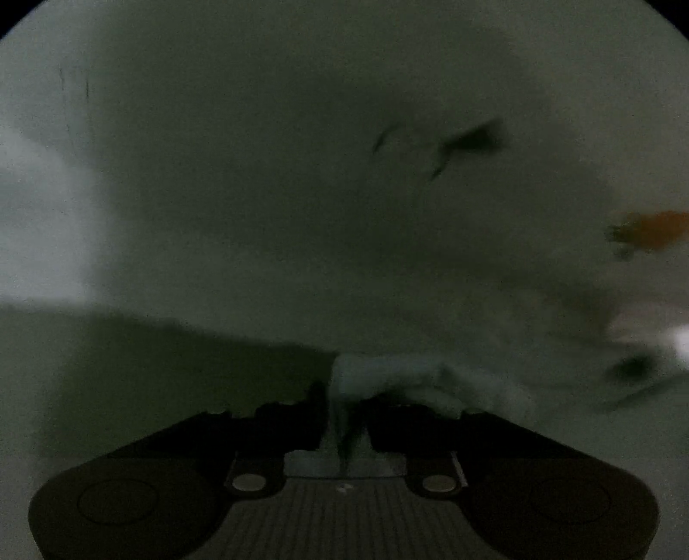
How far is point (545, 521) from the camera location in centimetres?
4.5

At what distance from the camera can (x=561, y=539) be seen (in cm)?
3.9

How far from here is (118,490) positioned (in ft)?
0.161

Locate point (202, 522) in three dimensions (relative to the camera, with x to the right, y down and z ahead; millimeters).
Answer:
(-28, 41, 48)

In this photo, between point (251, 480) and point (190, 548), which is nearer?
point (190, 548)

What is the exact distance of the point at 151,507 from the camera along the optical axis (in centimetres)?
4.8

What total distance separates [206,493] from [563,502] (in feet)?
0.250

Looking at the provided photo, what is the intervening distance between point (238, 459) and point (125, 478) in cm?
2.9

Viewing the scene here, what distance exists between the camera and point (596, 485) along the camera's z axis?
0.164 ft

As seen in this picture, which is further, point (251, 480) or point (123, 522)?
point (251, 480)

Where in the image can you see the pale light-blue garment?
[387, 372]

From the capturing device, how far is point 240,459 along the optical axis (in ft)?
0.233

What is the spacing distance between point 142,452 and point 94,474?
0.017 metres

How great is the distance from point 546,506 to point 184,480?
7.8 centimetres

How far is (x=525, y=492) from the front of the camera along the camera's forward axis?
0.177ft

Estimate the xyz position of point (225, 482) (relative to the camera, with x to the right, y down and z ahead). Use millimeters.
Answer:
(-27, 38, 62)

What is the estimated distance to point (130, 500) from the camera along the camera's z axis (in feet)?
0.156
